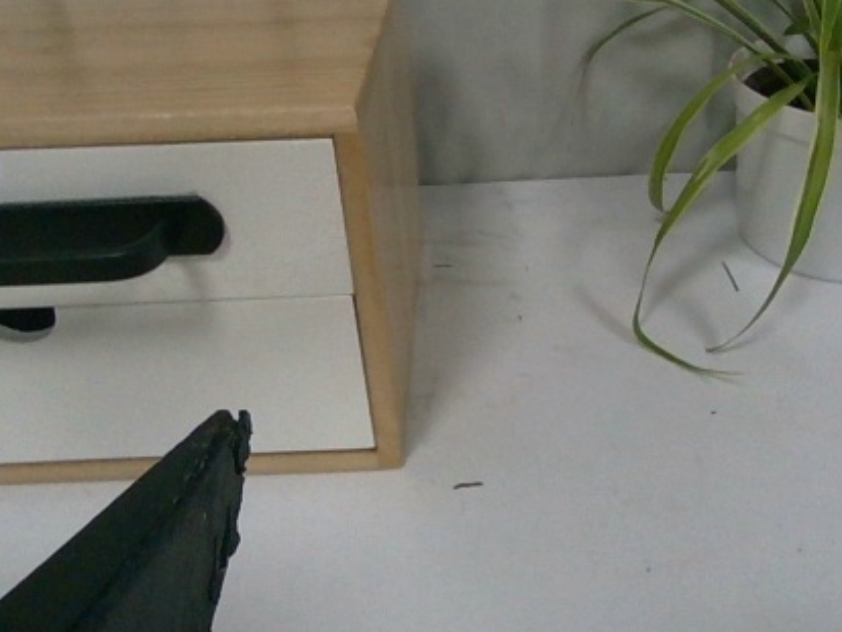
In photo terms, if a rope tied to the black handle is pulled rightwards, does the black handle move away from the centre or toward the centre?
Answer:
Toward the centre
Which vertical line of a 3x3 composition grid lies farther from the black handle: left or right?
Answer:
Right
